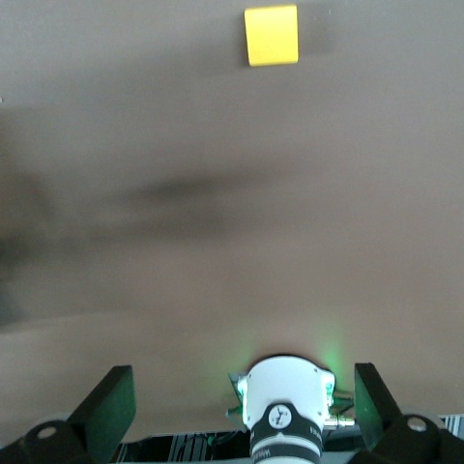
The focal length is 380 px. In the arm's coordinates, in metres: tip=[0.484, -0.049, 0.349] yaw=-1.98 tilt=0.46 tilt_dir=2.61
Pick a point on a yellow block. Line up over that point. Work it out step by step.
Yellow block: at (270, 24)
Where the gripper would land: (274, 127)
Gap right in the picture: about -0.002 m
Gap up in the picture: about 0.113 m
Picture right, in the arm's axes = (cos(yaw), sin(yaw)) = (cos(-1.98), sin(-1.98)) = (-0.398, -0.917)
Picture up, in the arm's axes = (-sin(yaw), cos(yaw)) = (0.917, -0.398)
Move = gap right * picture right + gap up * picture up = -0.002 * (-0.398, -0.917) + 0.113 * (0.917, -0.398) = (0.104, -0.043) m
Goal = tip + move = (0.484, -0.049) + (0.104, -0.043) = (0.588, -0.092) m
Length of the move = sqrt(0.104^2 + (-0.043)^2) = 0.113 m
Lined up to begin with (within 0.02 m)? 0.113 >= 0.02, so no
